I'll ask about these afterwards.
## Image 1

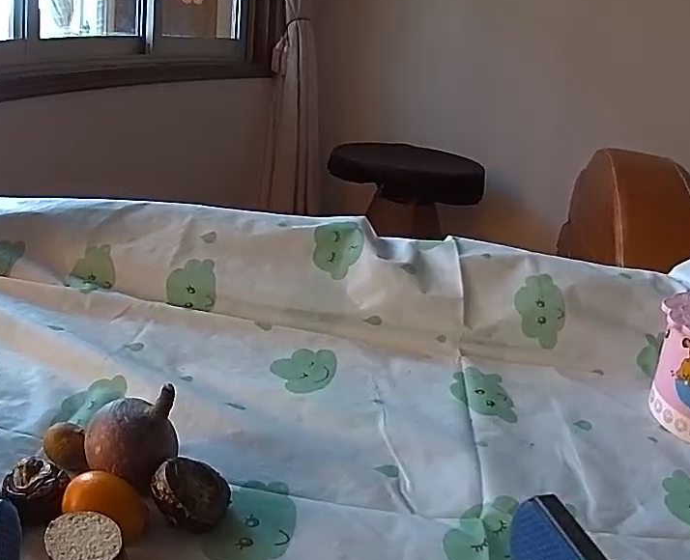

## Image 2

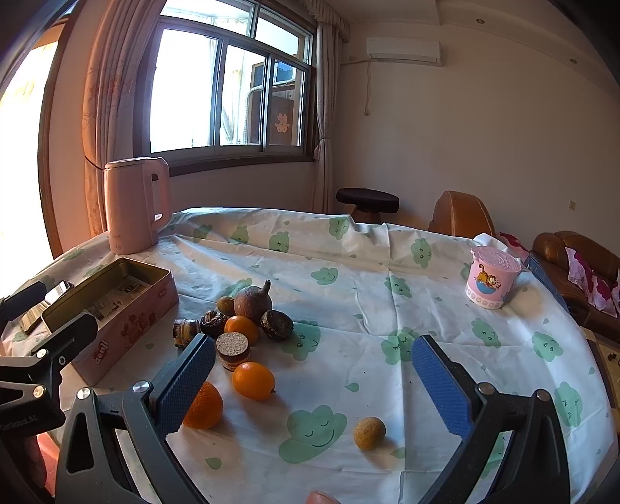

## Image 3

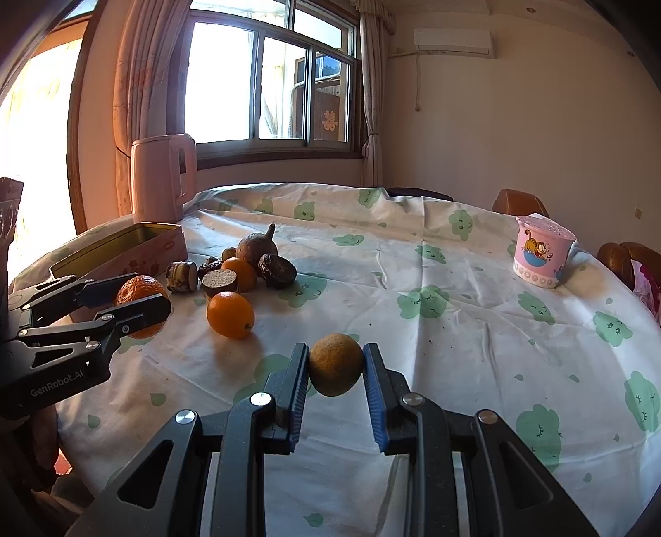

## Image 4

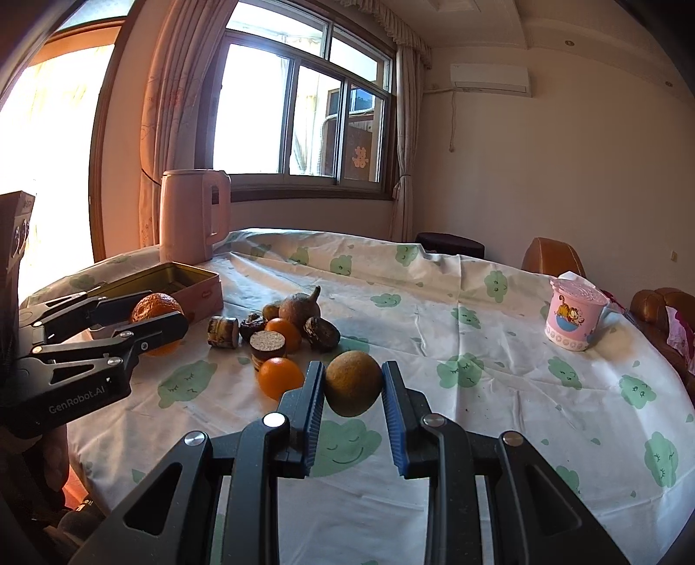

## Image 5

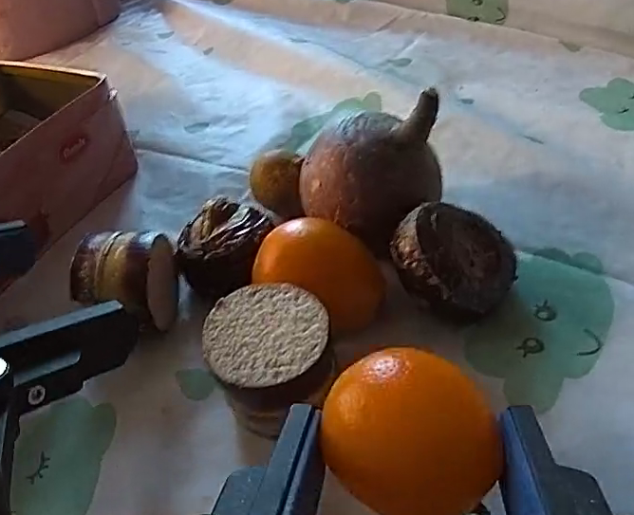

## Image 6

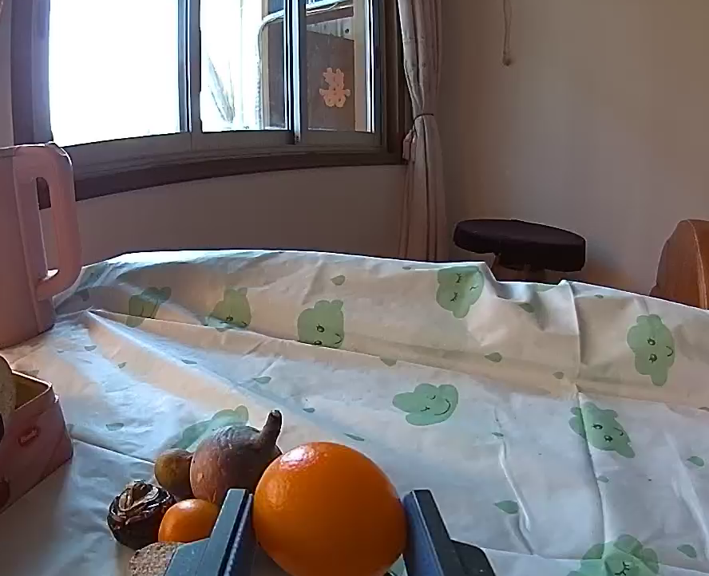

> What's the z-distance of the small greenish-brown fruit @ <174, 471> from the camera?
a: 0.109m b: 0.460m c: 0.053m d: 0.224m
d
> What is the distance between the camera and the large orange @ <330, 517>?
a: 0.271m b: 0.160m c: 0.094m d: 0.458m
c
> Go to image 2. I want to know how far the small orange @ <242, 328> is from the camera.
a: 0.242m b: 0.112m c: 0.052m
a
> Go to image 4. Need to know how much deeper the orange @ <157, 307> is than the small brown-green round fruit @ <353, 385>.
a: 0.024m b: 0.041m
b
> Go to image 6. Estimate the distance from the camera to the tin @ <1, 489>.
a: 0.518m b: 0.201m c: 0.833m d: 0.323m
b
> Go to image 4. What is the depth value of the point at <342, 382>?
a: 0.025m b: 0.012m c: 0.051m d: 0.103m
d
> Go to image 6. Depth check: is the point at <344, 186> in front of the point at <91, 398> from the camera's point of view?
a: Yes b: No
b
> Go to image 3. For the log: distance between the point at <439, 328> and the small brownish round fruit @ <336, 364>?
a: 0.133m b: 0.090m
a
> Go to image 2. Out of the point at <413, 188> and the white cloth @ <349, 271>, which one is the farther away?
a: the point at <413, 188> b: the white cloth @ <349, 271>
a
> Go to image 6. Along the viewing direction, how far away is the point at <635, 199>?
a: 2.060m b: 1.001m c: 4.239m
a
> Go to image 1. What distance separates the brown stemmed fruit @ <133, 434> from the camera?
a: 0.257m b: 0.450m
a
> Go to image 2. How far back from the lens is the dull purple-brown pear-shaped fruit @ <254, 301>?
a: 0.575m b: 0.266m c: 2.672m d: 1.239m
b
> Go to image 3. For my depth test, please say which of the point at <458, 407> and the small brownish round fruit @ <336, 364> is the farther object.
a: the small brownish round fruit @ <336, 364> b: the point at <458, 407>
b
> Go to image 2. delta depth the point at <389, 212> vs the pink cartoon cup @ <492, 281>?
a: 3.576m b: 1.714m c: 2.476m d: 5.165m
b
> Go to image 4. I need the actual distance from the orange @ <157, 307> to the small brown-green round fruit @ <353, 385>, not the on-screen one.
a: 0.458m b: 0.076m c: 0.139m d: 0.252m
c
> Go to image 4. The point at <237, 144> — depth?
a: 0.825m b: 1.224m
b
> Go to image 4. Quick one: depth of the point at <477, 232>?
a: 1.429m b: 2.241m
b
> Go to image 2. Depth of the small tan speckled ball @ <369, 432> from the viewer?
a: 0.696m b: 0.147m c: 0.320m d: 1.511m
b
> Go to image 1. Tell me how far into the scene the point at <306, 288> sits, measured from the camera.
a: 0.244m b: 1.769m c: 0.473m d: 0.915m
c
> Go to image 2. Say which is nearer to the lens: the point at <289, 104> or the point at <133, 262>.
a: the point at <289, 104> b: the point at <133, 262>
b
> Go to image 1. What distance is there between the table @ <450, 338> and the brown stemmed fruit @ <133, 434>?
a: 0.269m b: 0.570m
a
